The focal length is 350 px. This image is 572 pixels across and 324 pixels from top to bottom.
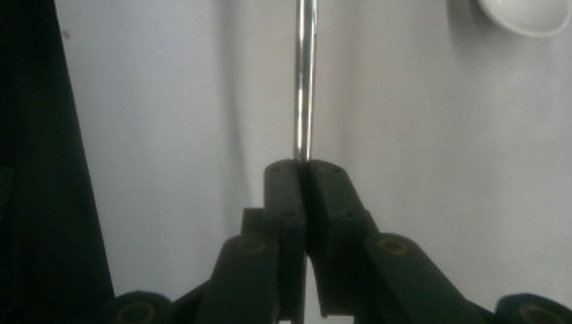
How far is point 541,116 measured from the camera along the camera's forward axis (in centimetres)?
18.2

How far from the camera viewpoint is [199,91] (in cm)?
14.9

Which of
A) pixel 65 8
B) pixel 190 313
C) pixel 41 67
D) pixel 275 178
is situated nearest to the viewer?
pixel 190 313

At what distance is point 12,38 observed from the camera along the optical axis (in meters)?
0.18

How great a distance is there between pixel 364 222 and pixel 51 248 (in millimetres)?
202

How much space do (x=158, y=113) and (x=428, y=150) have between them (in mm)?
125

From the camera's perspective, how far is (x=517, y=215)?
18.3 centimetres

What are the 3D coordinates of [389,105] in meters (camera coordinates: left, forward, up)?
(-0.048, 0.166, 0.026)

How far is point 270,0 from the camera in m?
0.15

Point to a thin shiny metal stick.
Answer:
(304,67)

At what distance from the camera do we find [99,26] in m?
0.14

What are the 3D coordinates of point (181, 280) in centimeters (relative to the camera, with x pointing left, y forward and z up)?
(4.6, 15.2, -5.2)

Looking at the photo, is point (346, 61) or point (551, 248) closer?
point (346, 61)

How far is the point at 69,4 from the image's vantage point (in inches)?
5.37

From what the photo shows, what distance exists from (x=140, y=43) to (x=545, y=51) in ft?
0.63

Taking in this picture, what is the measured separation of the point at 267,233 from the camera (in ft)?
0.25

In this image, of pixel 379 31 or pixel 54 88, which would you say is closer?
pixel 379 31
